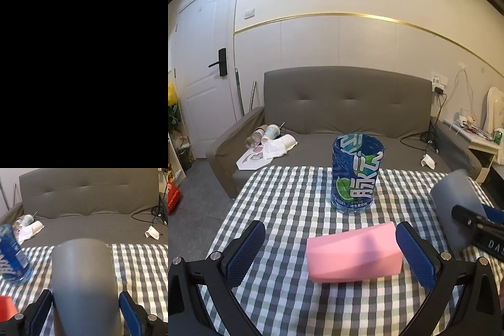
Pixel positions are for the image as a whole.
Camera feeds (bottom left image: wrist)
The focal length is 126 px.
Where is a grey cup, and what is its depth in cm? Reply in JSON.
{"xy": [85, 291], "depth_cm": 9.4}
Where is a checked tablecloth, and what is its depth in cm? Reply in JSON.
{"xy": [157, 281], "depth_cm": 19.4}
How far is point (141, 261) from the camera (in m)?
0.23
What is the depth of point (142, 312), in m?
0.08
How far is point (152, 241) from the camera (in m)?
0.60
